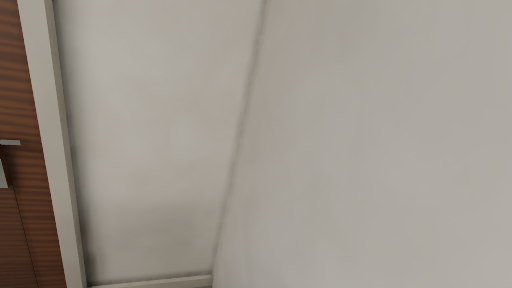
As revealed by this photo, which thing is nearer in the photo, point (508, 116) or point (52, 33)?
point (508, 116)

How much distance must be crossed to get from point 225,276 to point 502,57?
1.485 metres

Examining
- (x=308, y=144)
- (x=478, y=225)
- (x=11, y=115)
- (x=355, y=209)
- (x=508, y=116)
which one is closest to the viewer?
(x=508, y=116)

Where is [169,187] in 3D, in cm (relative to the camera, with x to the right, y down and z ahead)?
(-44.5, 22.4, 138.8)

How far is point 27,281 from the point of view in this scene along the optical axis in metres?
1.361

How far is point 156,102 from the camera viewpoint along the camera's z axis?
3.804 ft

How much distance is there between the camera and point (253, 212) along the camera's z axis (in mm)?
1081

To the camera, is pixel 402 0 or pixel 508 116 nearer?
pixel 508 116

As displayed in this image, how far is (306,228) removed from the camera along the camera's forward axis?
68.5 cm

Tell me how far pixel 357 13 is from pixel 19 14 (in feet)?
3.312

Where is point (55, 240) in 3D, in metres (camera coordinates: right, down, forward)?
(-0.960, 0.462, 1.292)

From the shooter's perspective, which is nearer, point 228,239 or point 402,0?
point 402,0

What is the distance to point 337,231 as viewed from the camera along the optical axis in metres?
0.565

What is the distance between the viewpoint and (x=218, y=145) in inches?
52.81

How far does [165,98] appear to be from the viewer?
116.1cm

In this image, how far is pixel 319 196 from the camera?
637mm

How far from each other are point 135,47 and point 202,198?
2.689 ft

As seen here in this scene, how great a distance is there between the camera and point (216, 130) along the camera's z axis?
4.259 ft

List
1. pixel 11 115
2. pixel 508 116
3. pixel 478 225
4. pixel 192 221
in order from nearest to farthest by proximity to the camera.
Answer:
1. pixel 508 116
2. pixel 478 225
3. pixel 11 115
4. pixel 192 221

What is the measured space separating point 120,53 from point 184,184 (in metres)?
0.684

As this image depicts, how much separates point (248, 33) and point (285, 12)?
0.266 meters

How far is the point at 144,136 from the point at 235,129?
0.418 metres

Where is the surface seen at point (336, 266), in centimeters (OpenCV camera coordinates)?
(16.8, 25.5, 56.2)
